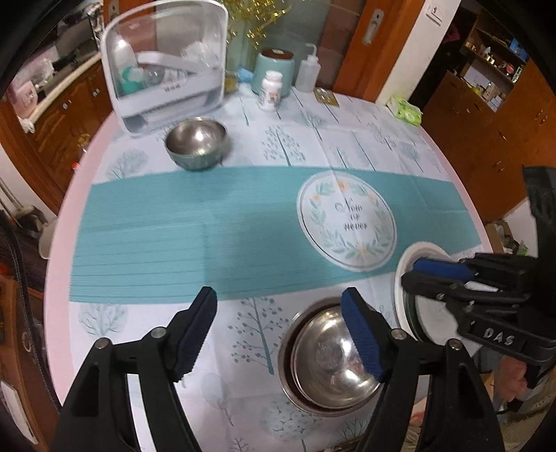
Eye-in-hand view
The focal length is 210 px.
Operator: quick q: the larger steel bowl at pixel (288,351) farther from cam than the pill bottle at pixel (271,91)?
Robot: No
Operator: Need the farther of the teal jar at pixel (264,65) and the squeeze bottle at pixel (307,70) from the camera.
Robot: The squeeze bottle
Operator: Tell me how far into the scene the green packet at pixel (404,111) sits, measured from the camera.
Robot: 61.6 cm
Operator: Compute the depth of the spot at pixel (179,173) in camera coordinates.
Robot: 34.3 cm
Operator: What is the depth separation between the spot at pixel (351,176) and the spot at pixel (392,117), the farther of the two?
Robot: 21.1 cm
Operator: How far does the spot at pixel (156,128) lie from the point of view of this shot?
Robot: 38.6 cm
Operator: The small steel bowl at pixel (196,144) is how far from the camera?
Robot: 34.6 cm
